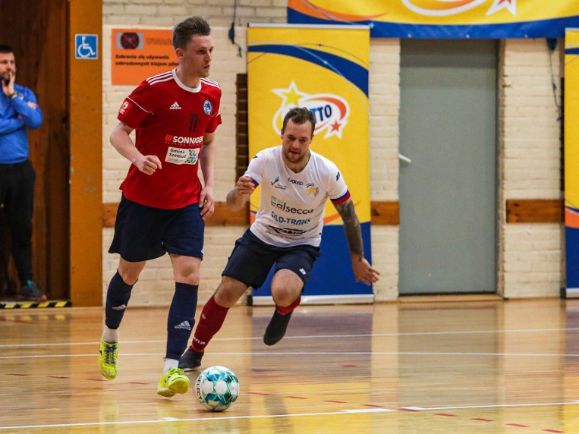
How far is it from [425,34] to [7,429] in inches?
485

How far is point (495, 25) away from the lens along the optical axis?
2009cm

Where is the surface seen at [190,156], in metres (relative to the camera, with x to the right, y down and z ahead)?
(-0.53, -0.32, 10.39)

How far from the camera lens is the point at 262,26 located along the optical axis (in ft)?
63.0

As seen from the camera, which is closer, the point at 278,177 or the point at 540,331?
the point at 278,177

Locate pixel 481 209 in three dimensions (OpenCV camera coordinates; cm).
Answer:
(204, -8, 2072)

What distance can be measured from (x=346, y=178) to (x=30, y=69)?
12.1 ft

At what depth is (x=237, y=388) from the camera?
30.0 feet

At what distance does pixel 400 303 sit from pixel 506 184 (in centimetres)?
174

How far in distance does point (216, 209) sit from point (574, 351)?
21.8 ft

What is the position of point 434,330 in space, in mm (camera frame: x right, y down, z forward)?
(1166, 913, 15711)

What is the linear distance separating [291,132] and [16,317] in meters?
6.85

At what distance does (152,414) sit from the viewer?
8.84m

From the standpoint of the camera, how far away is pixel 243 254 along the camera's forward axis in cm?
1184

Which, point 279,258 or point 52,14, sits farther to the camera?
point 52,14

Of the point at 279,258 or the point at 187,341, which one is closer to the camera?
the point at 187,341

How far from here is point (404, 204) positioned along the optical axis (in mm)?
20406

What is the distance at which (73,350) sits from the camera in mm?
13469

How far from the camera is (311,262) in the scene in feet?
38.6

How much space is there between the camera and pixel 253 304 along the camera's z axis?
19.4 metres

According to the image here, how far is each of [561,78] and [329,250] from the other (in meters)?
3.26

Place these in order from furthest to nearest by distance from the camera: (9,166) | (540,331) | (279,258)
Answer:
(9,166)
(540,331)
(279,258)

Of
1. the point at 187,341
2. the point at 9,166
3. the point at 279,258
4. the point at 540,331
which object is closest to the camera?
the point at 187,341
